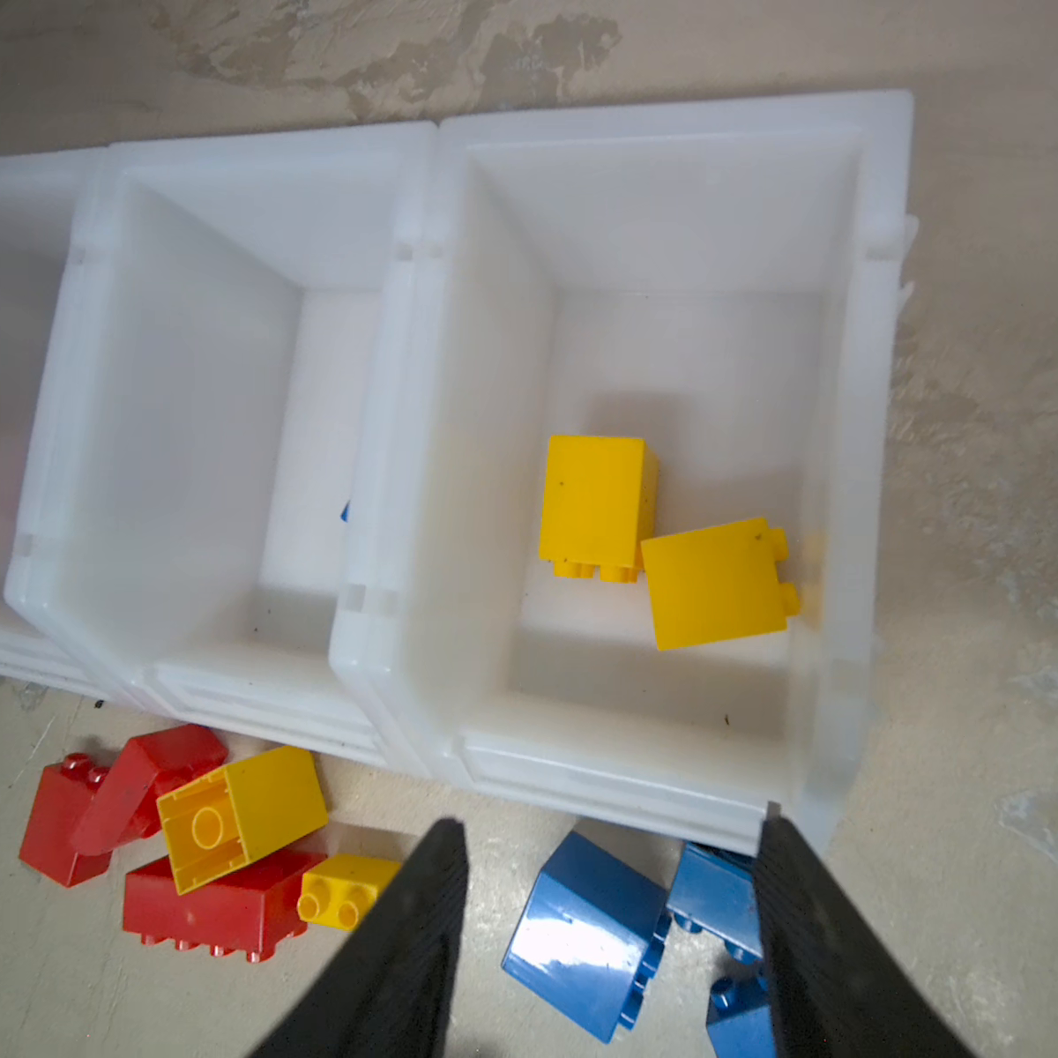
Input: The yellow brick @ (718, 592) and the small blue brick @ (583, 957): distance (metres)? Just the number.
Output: 0.111
